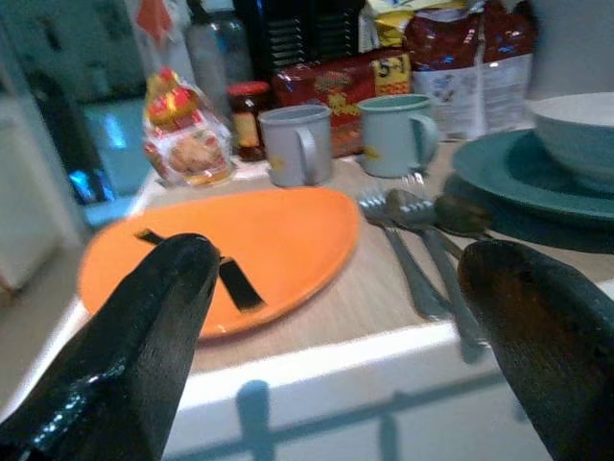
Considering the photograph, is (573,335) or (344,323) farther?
(344,323)

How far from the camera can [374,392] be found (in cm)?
22.0

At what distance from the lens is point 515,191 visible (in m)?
0.351

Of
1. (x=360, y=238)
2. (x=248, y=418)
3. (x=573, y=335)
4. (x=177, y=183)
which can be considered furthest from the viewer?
(x=177, y=183)

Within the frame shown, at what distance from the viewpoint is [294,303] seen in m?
0.242

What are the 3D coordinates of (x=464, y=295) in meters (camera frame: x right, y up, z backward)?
(0.041, -0.018, -0.101)

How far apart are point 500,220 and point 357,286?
141mm

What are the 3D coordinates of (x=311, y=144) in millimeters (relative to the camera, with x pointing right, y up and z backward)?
(4, 85, -404)

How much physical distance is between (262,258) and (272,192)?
11.9 centimetres

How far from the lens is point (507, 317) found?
3.24 inches

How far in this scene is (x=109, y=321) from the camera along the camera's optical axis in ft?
0.208

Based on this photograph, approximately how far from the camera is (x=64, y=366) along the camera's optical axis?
0.184ft

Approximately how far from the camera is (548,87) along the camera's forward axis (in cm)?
52.4

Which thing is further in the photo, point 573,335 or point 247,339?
point 247,339

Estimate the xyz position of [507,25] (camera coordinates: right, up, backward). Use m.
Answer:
(0.260, 0.261, -0.501)

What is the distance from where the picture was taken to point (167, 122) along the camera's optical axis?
1.591ft

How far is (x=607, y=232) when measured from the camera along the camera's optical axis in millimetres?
273

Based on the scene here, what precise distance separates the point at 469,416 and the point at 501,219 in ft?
0.506

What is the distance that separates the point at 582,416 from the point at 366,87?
19.74 inches

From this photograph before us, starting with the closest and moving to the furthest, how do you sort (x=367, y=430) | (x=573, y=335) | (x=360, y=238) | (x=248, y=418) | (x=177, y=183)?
1. (x=573, y=335)
2. (x=248, y=418)
3. (x=367, y=430)
4. (x=360, y=238)
5. (x=177, y=183)

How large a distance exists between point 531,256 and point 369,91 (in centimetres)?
47.7

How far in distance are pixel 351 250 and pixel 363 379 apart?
103 mm

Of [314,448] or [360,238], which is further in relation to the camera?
[360,238]
